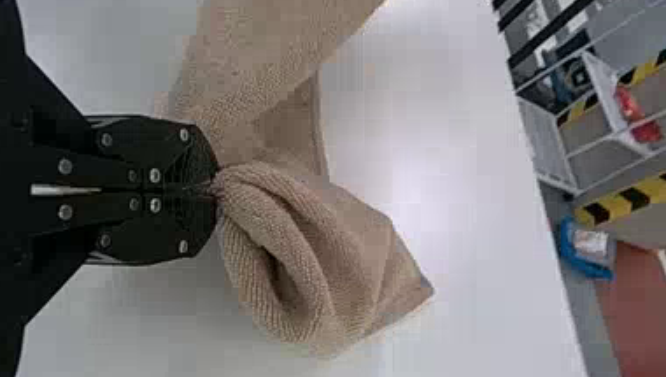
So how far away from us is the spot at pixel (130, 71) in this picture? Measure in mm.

309 millimetres

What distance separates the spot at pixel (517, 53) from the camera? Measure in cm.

200.1 centimetres

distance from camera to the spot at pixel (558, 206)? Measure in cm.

199.6 centimetres

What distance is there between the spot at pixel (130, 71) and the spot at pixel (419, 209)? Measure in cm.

28.3 centimetres

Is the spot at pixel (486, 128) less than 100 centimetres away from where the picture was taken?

Yes

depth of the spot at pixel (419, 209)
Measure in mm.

379 millimetres

